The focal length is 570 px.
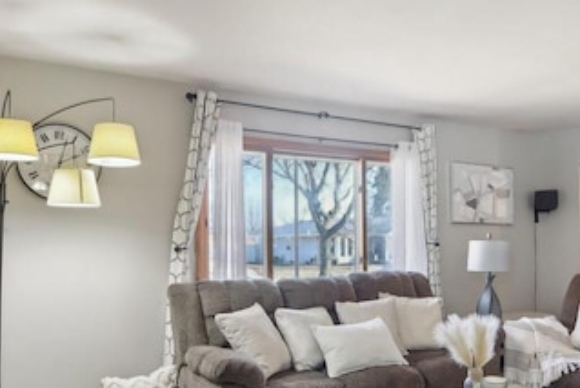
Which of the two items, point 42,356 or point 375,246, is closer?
point 42,356

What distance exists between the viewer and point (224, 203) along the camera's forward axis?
14.4 feet

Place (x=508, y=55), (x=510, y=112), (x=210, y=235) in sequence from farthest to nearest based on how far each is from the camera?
(x=510, y=112)
(x=210, y=235)
(x=508, y=55)

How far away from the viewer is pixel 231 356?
313cm

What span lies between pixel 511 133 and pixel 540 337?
2979 millimetres

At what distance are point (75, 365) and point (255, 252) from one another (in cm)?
155

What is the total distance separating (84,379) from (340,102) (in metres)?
2.95

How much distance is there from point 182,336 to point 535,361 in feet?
7.44

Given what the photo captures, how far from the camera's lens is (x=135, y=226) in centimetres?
420

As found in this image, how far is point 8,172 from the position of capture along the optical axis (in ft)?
12.6

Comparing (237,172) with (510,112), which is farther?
(510,112)

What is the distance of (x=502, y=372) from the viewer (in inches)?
163

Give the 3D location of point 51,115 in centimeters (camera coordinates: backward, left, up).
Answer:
(-400, 155, 50)

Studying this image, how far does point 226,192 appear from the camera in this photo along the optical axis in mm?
4395

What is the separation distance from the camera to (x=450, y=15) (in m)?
2.99

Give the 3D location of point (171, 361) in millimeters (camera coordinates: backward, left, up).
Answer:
(-4037, 814, -1182)

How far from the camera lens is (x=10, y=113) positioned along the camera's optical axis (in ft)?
12.8

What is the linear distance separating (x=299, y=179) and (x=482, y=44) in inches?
79.6

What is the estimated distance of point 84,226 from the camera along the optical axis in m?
4.05

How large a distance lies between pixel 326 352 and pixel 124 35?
2203mm

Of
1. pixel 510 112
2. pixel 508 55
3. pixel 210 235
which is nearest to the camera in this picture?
pixel 508 55

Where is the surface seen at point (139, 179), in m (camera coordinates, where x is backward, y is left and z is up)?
(-4.24, 1.06, 0.09)

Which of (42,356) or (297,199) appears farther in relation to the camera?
(297,199)
